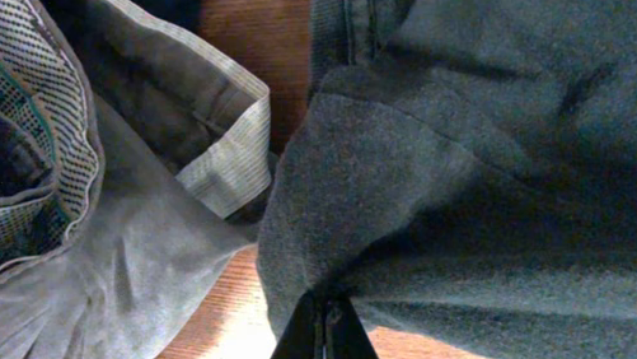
- How far into the scene is pixel (164, 9), counting from the camera in metres?
- 0.148 m
- Please compute the straight-line distance between pixel (371, 150) and pixel (164, 9). I need it in metres.
- 0.091 m
- Find the real distance, not the image one, between pixel (174, 293) and pixel (375, 243). I need it in metres.
- 0.061 m
- Does pixel (371, 150) appear deeper in the image than pixel (88, 203)? True or false?
- true
- What's the distance from my viewpoint to pixel (174, 293) in metres?
- 0.119 m
- Depth reading at pixel (627, 339) in metres?
- 0.132 m
